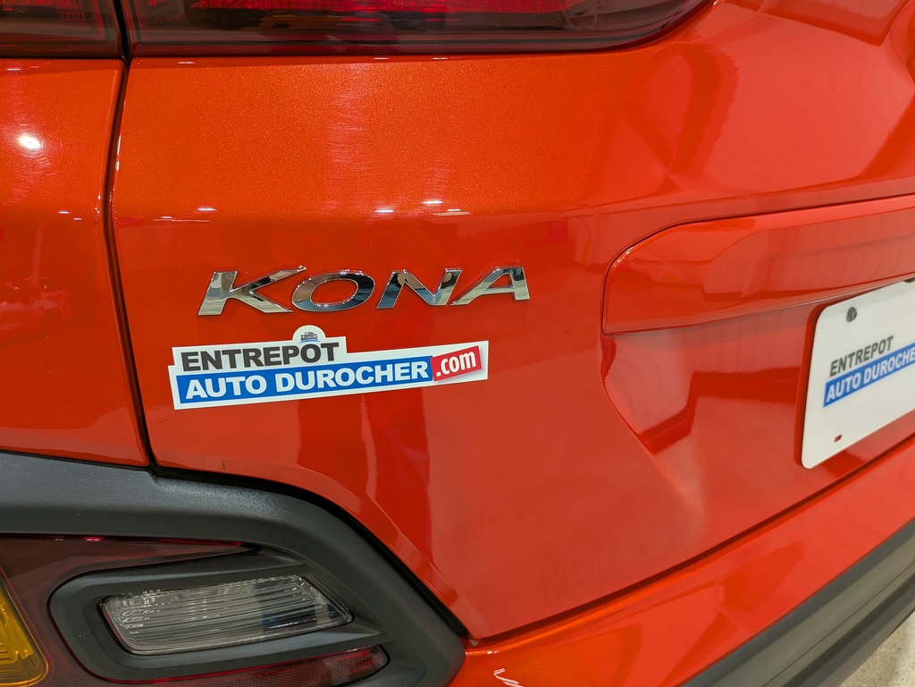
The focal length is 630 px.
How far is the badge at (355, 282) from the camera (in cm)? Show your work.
Edges: (205, 294), (528, 282)
True span ≈ 17.8 cm
Span in pixels = sqrt((528 - 205)^2 + (294 - 282)^2) = 323 px
Depth = focal length * true span / span in pixels = 630 * 17.8 / 323 = 34.7 cm
